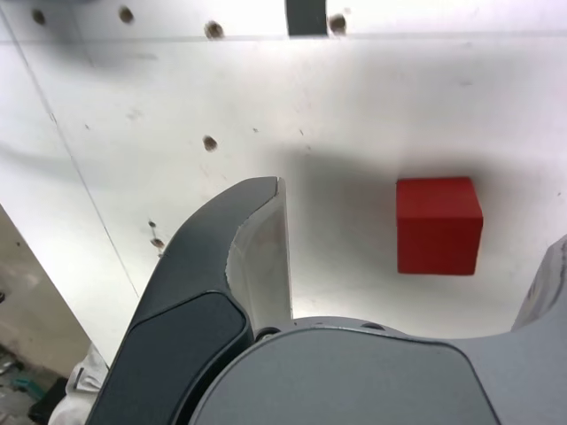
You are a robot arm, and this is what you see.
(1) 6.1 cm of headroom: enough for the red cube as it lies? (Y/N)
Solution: Y
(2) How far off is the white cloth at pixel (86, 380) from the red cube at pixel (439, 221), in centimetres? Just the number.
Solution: 92.9
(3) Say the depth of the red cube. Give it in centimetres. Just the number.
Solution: 16.8
